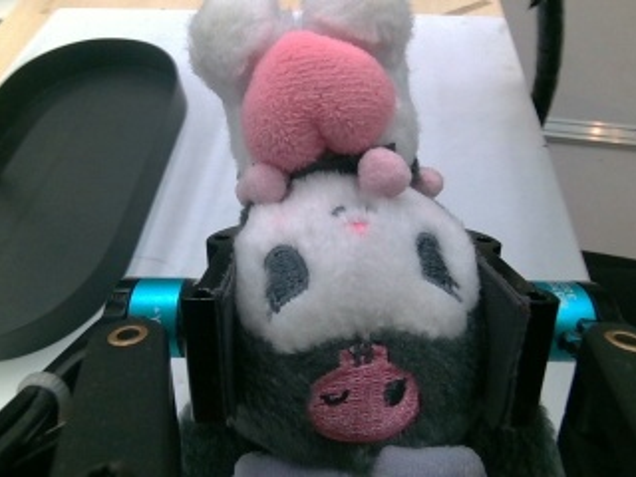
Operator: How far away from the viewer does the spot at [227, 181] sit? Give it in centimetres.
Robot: Roughly 33.2 centimetres
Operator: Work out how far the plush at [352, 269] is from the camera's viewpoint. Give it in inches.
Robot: Roughly 2.5 inches
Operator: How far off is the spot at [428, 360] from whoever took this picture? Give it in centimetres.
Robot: Roughly 6.4 centimetres
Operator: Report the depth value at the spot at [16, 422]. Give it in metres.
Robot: Roughly 0.060 metres
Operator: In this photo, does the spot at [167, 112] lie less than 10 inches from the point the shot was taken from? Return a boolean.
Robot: False
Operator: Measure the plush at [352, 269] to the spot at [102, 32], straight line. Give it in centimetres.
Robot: Roughly 51.1 centimetres
